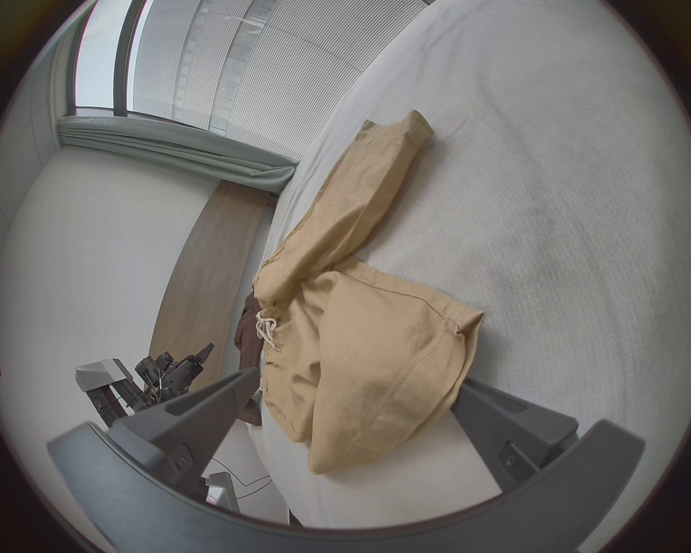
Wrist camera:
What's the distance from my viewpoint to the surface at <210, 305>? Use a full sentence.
The estimated depth of the surface at <210, 305> from the camera is 0.847 metres.
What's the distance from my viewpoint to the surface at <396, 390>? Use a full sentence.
The estimated depth of the surface at <396, 390> from the camera is 0.077 metres.
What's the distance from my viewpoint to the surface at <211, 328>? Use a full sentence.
The estimated depth of the surface at <211, 328> from the camera is 0.807 metres.
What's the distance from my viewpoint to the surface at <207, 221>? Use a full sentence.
The estimated depth of the surface at <207, 221> from the camera is 0.991 metres.
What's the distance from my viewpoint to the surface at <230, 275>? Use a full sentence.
The estimated depth of the surface at <230, 275> from the camera is 0.960 metres.
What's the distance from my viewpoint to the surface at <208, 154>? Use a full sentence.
The estimated depth of the surface at <208, 154> from the camera is 0.905 metres.
